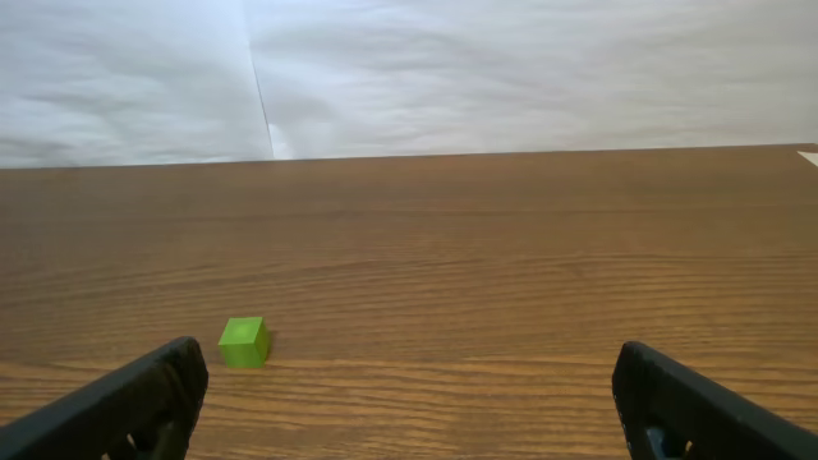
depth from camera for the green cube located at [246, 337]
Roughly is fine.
0.31 metres

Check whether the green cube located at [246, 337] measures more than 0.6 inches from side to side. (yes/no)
Yes

